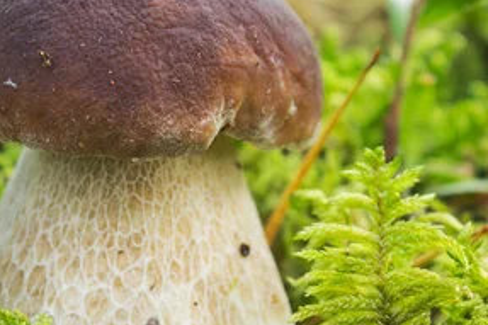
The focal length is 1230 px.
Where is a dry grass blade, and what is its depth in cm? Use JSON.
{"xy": [313, 155], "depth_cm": 25.3}
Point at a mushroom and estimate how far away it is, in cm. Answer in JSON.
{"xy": [140, 153], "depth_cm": 19.4}
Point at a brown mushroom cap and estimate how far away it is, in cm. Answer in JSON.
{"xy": [133, 51], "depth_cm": 19.0}
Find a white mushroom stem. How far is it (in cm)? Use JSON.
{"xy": [147, 271], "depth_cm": 21.0}
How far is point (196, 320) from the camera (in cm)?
21.1
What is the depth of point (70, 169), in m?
0.216
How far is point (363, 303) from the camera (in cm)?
19.3
